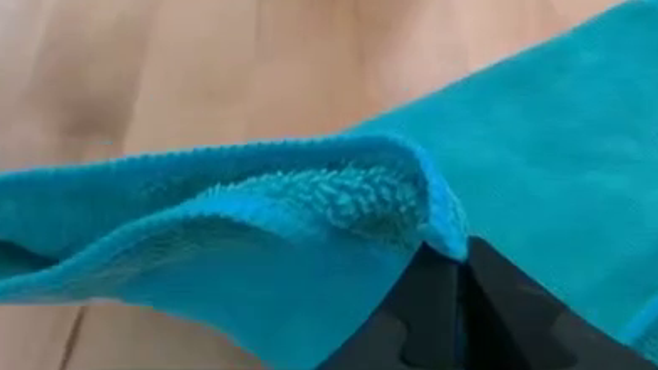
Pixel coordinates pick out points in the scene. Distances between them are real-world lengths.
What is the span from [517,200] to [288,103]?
0.339 ft

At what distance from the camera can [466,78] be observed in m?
0.230

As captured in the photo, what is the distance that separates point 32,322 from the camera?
0.189 metres

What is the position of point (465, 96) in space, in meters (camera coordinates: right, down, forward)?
(0.058, -0.038, 0.224)

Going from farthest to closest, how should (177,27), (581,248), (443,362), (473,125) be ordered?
(177,27)
(473,125)
(581,248)
(443,362)

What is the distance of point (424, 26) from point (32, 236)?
0.624ft

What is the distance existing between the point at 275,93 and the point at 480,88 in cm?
8.8

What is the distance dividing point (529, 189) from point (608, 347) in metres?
0.145

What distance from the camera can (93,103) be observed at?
0.800ft

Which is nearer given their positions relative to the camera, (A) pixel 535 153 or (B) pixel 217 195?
(B) pixel 217 195

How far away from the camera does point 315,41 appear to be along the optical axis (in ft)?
0.838

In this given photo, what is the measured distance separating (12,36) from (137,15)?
5.5 centimetres

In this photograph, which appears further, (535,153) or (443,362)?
(535,153)

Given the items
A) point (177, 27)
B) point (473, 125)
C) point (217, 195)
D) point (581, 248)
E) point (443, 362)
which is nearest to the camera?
point (443, 362)

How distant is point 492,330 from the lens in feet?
0.243

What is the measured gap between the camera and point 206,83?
0.246 metres

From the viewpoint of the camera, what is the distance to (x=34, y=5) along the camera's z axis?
28.6 cm

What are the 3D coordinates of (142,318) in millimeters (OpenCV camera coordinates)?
(-59, 43, 185)

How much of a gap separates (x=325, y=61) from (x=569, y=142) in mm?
112

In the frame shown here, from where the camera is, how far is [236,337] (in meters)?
0.154

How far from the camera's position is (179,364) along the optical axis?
0.576 ft

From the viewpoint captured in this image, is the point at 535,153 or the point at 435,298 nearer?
the point at 435,298

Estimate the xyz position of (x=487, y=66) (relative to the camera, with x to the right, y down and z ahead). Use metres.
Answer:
(0.071, -0.053, 0.234)
